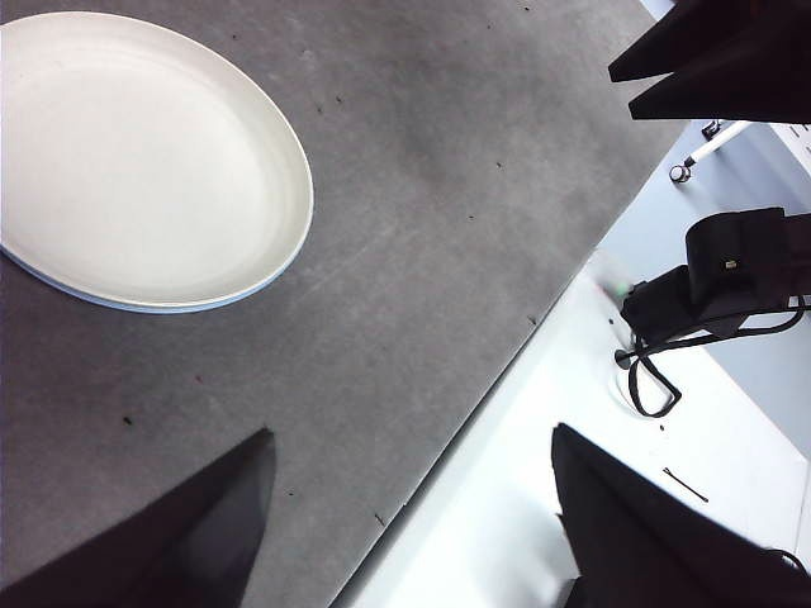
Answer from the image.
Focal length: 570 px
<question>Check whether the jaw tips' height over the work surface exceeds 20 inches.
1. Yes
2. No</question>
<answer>2. No</answer>
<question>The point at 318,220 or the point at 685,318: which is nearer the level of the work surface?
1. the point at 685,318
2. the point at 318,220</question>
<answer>2. the point at 318,220</answer>
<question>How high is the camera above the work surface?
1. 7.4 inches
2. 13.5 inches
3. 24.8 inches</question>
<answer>2. 13.5 inches</answer>
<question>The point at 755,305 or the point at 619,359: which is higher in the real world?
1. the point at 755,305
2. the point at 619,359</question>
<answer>1. the point at 755,305</answer>
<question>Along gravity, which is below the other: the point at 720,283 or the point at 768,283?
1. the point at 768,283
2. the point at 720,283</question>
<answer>2. the point at 720,283</answer>
